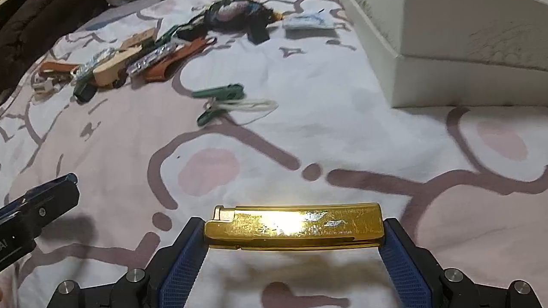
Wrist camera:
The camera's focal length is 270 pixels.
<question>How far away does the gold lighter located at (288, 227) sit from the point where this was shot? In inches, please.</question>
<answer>Roughly 4.1 in from the viewpoint.</answer>
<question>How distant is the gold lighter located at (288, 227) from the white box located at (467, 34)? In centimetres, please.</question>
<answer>Straight line: 19.1 cm.</answer>
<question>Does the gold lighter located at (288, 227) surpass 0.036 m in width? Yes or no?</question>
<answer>No.</answer>
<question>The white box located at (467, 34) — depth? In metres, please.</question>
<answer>Roughly 0.159 m.</answer>
